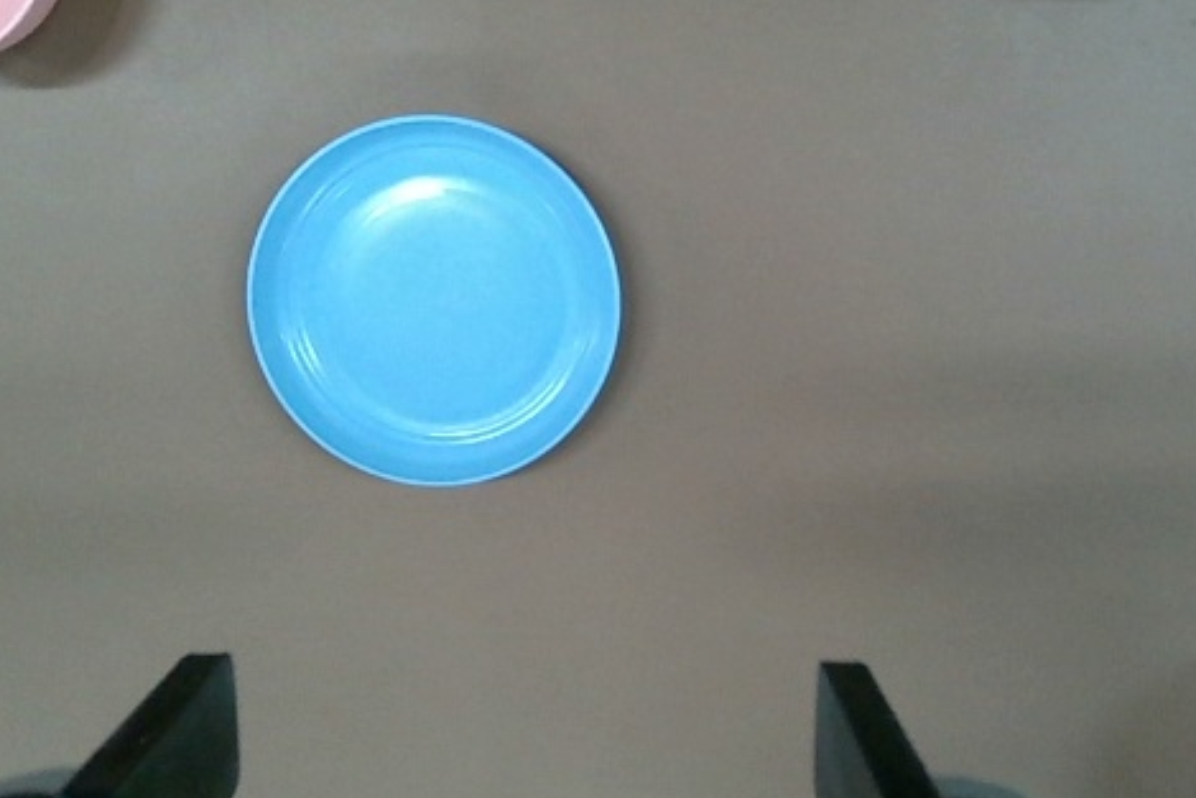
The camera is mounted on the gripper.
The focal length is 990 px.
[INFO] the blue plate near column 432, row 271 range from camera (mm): 535
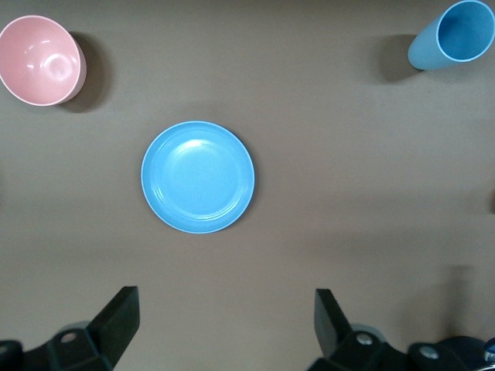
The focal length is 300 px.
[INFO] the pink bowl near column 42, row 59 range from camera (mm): 501
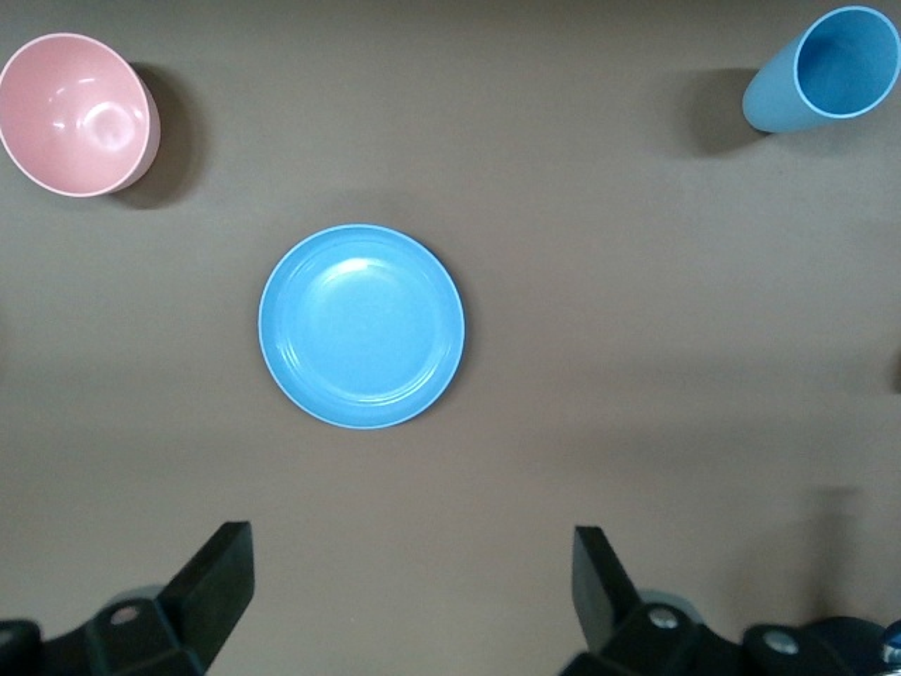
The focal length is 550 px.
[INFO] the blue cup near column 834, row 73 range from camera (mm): 462
